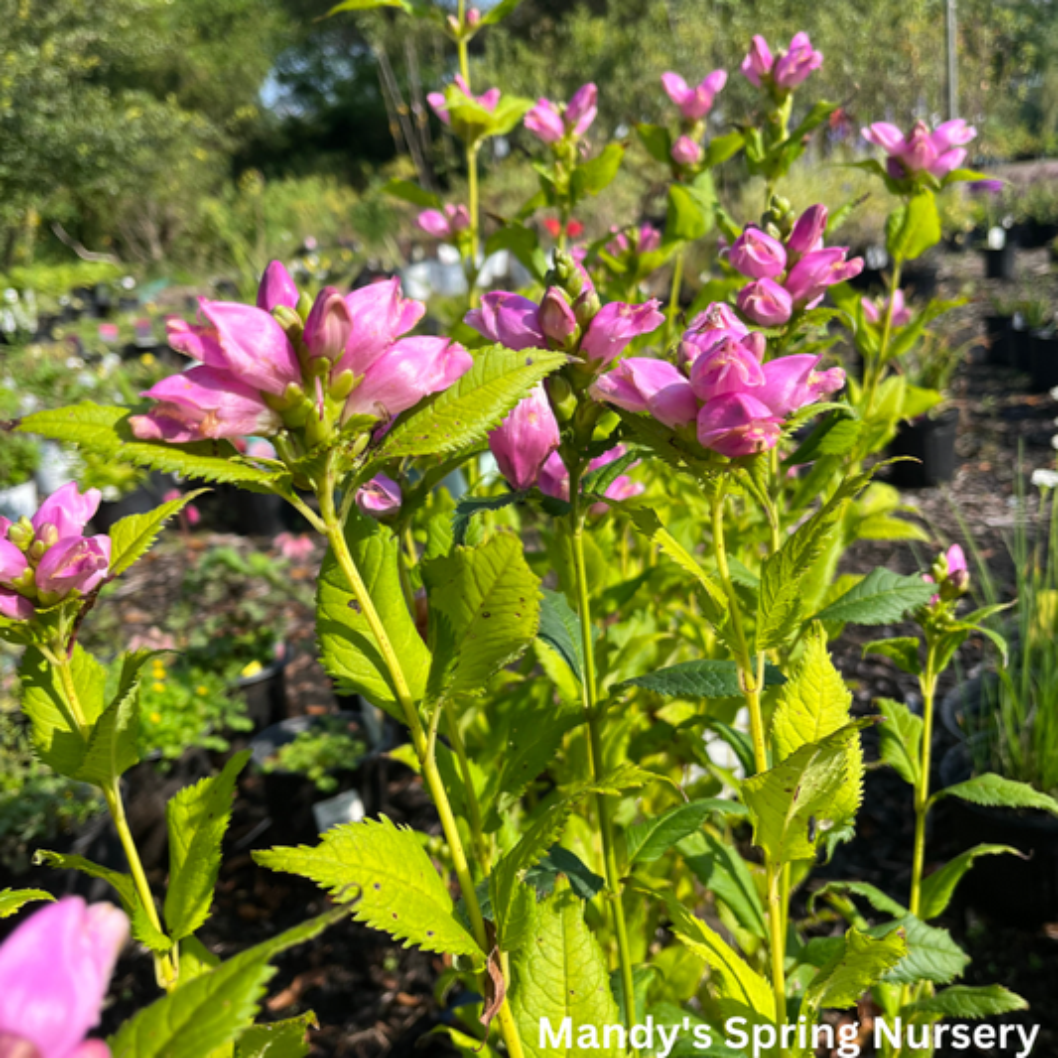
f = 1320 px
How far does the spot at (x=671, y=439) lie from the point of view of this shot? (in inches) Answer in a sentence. The distance between the lens and the spot at (x=671, y=439) is 14.1 in.
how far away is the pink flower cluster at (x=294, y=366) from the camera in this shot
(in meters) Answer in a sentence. From where the picture was taken, the pink flower cluster at (x=294, y=366) is about 0.305 m away.
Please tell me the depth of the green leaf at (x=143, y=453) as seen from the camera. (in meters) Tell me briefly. The green leaf at (x=143, y=453) sits 0.289 m from the camera.
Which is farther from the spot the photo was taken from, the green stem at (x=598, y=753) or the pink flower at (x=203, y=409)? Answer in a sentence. Comparing the pink flower at (x=203, y=409) and the green stem at (x=598, y=753), the more distant object is the green stem.
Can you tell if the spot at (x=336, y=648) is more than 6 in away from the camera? yep
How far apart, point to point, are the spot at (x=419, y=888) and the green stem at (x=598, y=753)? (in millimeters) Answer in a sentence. The 3D distance between the spot at (x=419, y=888) and the green stem at (x=598, y=753) comes to 98 mm.
